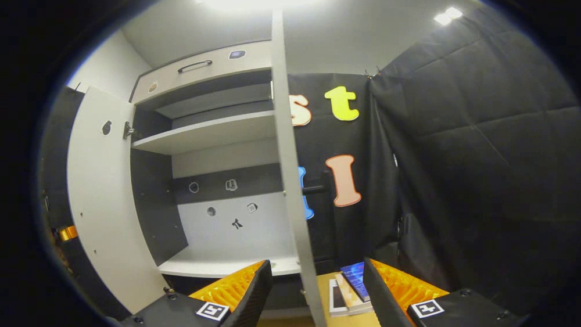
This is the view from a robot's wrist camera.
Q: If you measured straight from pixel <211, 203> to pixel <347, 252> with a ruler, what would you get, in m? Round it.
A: Approx. 0.78 m
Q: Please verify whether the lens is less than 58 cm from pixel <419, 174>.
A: No
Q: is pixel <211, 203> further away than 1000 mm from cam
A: No
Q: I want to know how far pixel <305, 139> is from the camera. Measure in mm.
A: Approx. 1006 mm
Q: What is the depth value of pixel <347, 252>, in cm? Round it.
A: Approx. 92 cm
